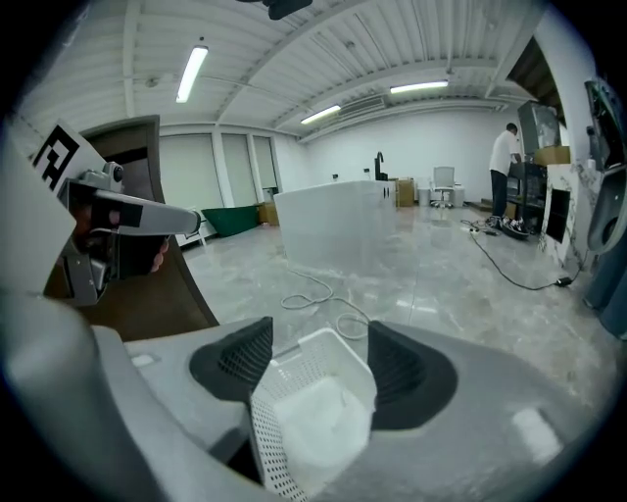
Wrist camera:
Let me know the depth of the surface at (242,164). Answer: about 360.7 cm
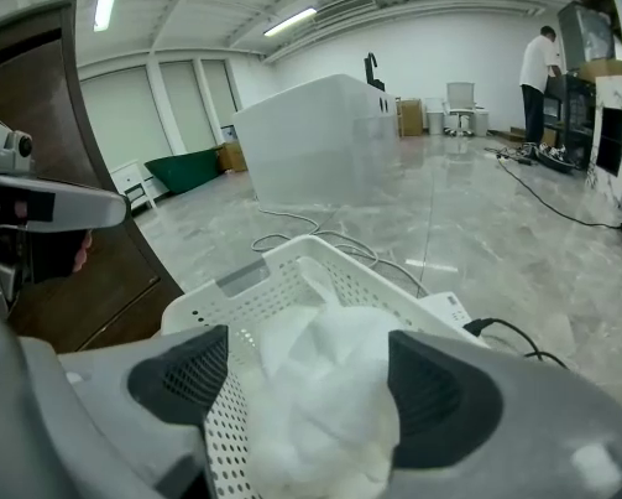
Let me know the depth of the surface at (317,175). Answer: about 86.7 cm
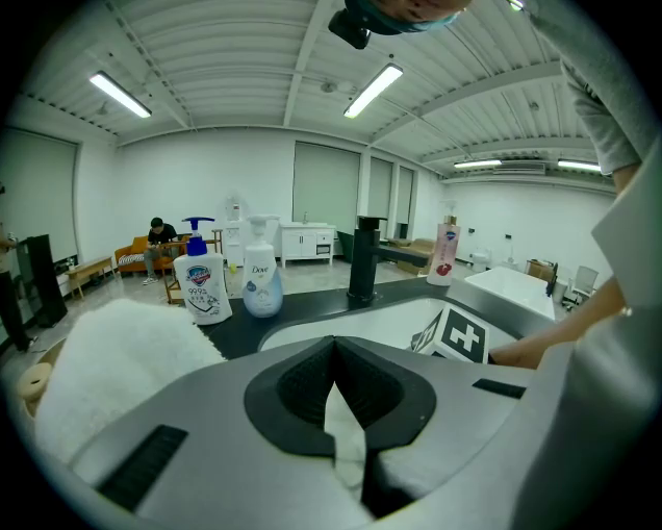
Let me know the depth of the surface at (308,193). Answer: about 323.3 cm
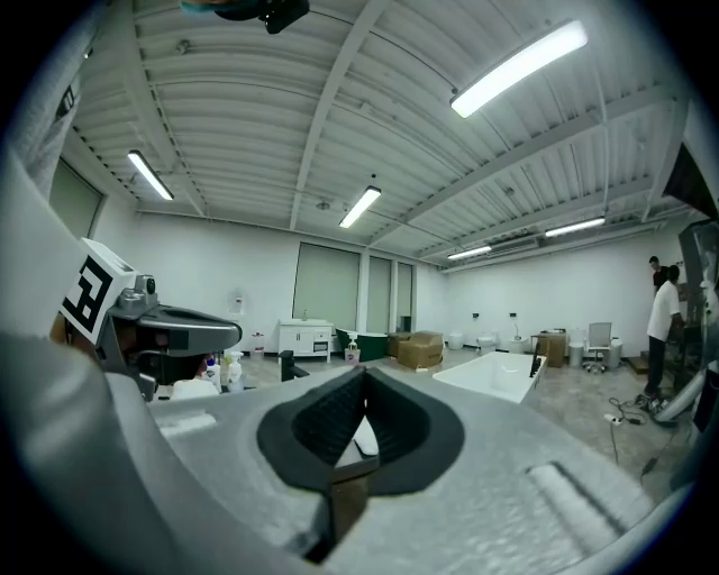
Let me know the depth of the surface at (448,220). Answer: about 311.8 cm
